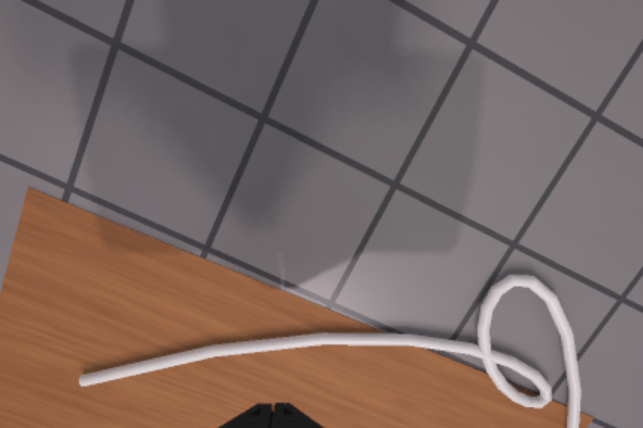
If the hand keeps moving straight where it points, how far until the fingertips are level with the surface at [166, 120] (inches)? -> 1.8
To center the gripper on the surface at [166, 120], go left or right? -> left
